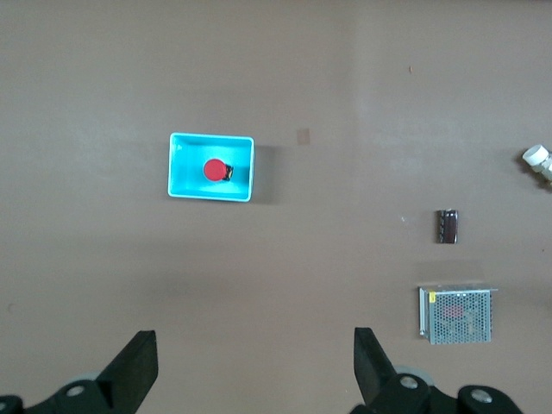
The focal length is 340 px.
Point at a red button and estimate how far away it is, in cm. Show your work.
Location: (213, 168)
Endpoints: (203, 169), (226, 169)
Size in pixels = 226 - 203 = 23 px
Physical size: about 3.7 cm
Depth = focal length * physical size / size in pixels = 340 * 3.7 / 23 = 54.7 cm
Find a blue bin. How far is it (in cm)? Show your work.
Location: (191, 151)
Endpoints: (169, 164), (252, 169)
Size in pixels = sqrt((252 - 169)^2 + (169 - 164)^2) = 83 px
Physical size: about 15.0 cm
Depth = focal length * physical size / size in pixels = 340 * 15.0 / 83 = 61.4 cm
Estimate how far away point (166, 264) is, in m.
0.655
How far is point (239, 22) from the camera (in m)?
0.612
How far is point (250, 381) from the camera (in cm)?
66.6
